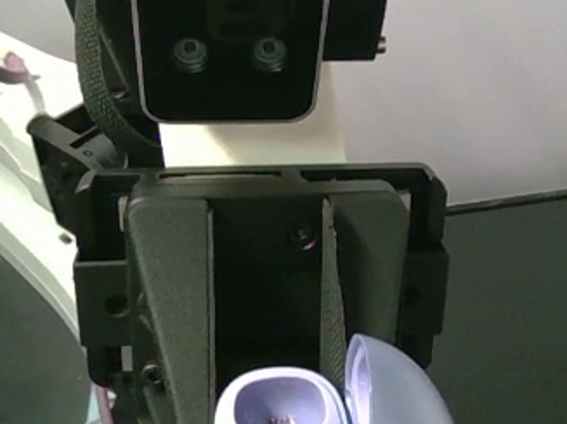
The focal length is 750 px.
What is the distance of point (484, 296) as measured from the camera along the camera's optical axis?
62.5 cm

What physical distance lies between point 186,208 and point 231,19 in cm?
4.6

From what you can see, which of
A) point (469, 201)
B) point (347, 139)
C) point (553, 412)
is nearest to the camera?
point (553, 412)

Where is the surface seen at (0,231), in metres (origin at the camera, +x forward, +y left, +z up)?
(0.423, 0.160, -0.011)

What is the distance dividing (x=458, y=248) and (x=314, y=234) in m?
0.513

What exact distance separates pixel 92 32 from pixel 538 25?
0.553 m

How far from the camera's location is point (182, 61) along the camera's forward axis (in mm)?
180

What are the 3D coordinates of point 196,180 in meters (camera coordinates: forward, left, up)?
(0.195, 0.023, 0.008)

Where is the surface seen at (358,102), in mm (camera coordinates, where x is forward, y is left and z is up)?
(723, -72, 106)

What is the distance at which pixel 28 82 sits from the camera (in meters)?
0.361

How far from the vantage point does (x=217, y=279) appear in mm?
187

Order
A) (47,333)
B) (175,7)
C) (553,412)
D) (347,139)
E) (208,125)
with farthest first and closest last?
(347,139) → (47,333) → (553,412) → (208,125) → (175,7)

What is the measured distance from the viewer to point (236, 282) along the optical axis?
18.2cm

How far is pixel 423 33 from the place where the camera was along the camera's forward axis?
2.248 feet

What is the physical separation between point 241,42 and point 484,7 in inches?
21.70

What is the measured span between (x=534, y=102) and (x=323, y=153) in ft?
1.915

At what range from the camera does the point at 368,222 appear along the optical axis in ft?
0.614

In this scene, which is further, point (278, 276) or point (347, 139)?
point (347, 139)

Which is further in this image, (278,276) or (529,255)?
(529,255)

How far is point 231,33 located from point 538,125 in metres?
0.641

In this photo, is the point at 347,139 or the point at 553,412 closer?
the point at 553,412

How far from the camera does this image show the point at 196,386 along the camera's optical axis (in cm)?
16.3

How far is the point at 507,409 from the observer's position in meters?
0.536
